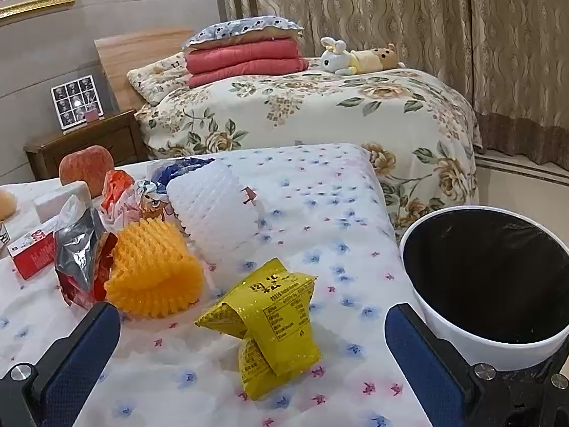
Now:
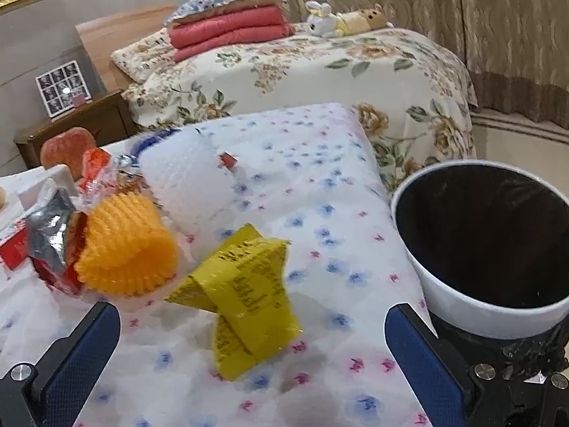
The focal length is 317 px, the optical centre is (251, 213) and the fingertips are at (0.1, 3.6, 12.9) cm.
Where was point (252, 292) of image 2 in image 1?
[281, 320]
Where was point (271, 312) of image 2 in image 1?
[296, 339]
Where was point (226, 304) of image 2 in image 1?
[258, 330]
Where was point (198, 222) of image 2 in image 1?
[221, 252]
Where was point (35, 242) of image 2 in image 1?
[59, 257]
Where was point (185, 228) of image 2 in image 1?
[207, 257]
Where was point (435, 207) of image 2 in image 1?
[439, 247]
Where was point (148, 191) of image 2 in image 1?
[174, 218]
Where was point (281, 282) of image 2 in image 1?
[306, 313]
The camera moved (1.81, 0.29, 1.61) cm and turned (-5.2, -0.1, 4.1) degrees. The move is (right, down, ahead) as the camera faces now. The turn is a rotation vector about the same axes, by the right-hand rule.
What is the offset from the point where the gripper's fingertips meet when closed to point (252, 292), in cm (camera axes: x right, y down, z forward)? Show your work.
Match in image 1: (281, 320)
Lens distortion: small
Without the rotation = (281, 320) rotated by (5.2, 0.1, -4.1) degrees = (287, 287)
Shift in x = 287 - 252 = 35 px
Pixels from centre = 287 - 251 = 36 px
Depth = (focal length × move right - pixels from centre × move ahead) / shift = (317 × 1.81 - 36 × 1.61) / 35 = (573.77 - 57.96) / 35 = 515.81 / 35 = 14.7 cm
Right of the camera = (x - centre x) × depth / focal length = (252 - 251) × 14.7 / 317 = 0.0 cm
Down from the camera = (y - centre y) × depth / focal length = (292 - 213) × 14.7 / 317 = 3.7 cm
Offset = (right, down, depth) - fingertips = (0.0, 3.7, 14.7) - (0.1, 3.6, 12.9) = (-0.1, 0.1, 1.8) cm
Between the fingers? no
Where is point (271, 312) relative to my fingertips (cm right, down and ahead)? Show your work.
Match in image 1: (296, 339)
Lens distortion: small
Without the rotation = (296, 339) rotated by (5.2, 0.1, -4.1) degrees = (303, 303)
Shift in x = 303 - 271 = 32 px
Pixels from centre = 303 - 251 = 52 px
Depth = (focal length × move right - pixels from centre × move ahead) / shift = (317 × 1.81 - 52 × 1.61) / 32 = (573.77 - 83.72) / 32 = 490.05 / 32 = 15.3 cm
Right of the camera ≈ 1.0 cm
Down from the camera ≈ 5.0 cm
Offset = (right, down, depth) - fingertips = (1.0, 5.0, 15.3) - (0.1, 3.6, 12.9) = (0.9, 1.4, 2.4) cm
Between the fingers? no
